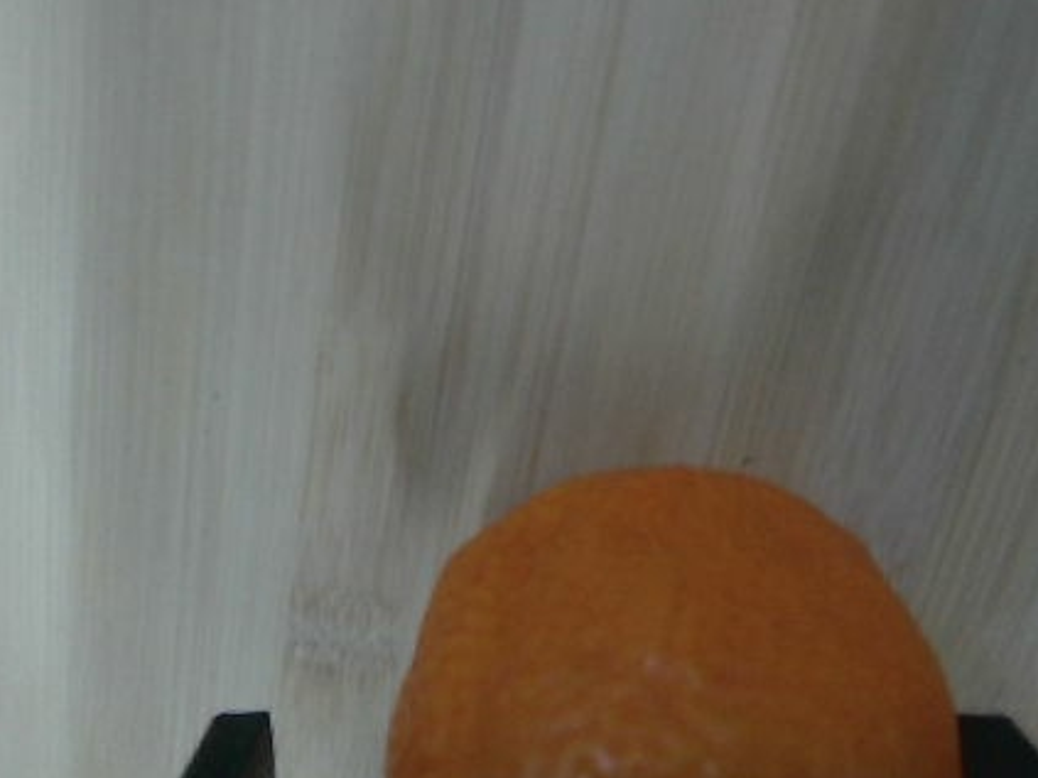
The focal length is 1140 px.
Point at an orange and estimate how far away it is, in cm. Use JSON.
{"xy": [673, 739], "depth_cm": 11.9}
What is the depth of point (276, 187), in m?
0.17
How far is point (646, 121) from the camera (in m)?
0.15
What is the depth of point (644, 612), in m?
0.13
